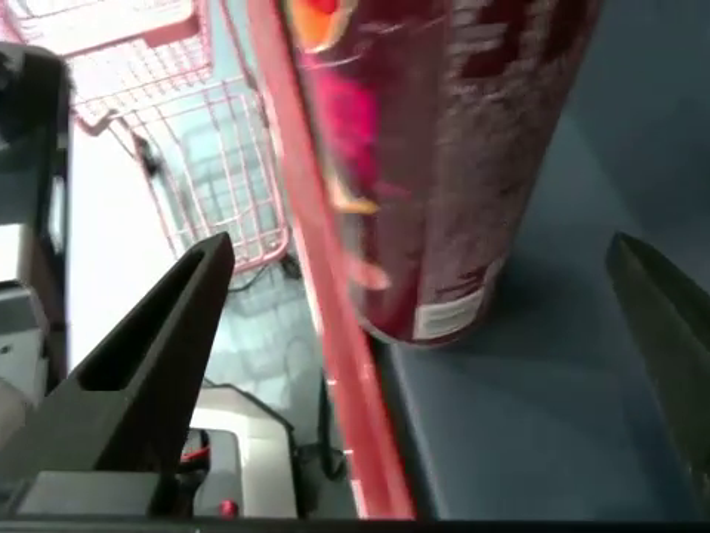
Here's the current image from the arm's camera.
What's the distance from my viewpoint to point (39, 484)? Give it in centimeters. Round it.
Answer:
Roughly 7 cm
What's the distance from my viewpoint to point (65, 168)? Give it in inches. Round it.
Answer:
Roughly 18 in
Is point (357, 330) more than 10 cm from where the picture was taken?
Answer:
Yes
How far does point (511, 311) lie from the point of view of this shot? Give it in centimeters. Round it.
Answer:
Roughly 21 cm
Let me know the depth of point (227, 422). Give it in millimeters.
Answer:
Roughly 912 mm
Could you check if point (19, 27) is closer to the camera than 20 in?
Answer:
No
